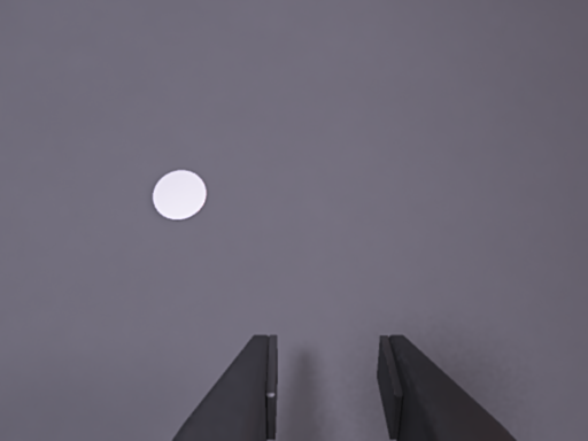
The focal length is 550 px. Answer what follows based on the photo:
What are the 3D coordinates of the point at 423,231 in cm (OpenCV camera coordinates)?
(5.5, 0.5, 23.2)

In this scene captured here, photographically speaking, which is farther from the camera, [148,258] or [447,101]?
[447,101]

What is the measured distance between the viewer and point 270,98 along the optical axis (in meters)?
0.257

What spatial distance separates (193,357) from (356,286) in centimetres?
7.1

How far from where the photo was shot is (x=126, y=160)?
0.249 meters

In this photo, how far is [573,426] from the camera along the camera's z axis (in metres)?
0.203

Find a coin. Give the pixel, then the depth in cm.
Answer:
[179, 195], 23.9 cm

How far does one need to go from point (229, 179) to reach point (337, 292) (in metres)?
0.069

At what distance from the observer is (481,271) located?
0.225m

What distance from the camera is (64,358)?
219mm

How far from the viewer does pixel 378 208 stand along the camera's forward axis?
23.6 centimetres

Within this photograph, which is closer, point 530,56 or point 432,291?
point 432,291

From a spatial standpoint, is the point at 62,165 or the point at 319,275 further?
the point at 62,165

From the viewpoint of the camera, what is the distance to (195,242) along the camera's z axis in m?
0.234

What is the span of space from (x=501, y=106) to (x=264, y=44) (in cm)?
11.6

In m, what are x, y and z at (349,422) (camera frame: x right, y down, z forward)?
(0.021, 0.076, 0.207)

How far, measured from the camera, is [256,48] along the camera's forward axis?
26.8 centimetres

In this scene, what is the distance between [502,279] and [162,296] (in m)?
0.140
